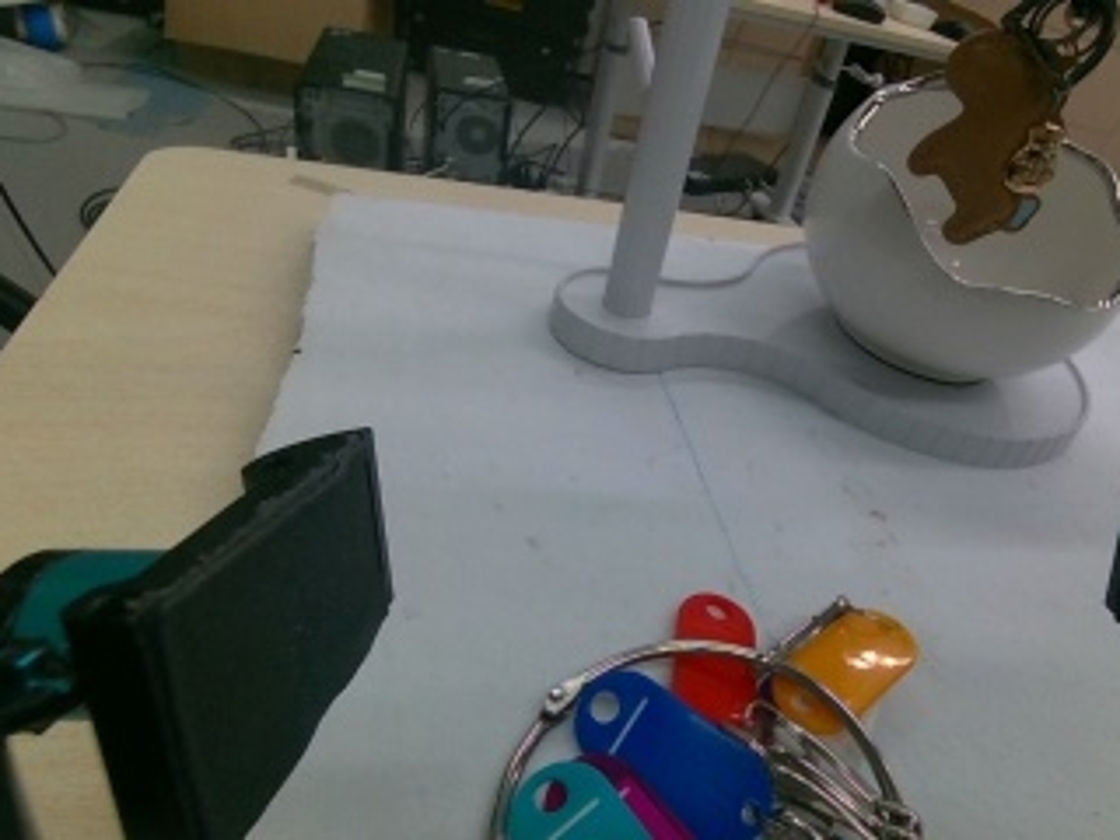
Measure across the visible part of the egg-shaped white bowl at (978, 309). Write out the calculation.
Real span ≈ 12.5 cm
Edges: (818, 172), (1112, 319)
Span in the image = √((1112 − 818)² + (319 − 172)²) = 329 px
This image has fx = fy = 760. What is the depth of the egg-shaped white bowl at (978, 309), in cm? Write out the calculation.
Distance from the camera = focal length × real span ÷ span in the image = 760 × 12.5 ÷ 329 = 28.9 cm
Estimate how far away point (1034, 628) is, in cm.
24.2
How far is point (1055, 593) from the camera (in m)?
0.258
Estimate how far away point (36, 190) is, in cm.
146.4
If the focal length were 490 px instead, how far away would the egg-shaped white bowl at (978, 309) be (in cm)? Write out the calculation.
Distance from the camera = focal length × real span ÷ span in the image = 490 × 12.5 ÷ 329 = 18.6 cm
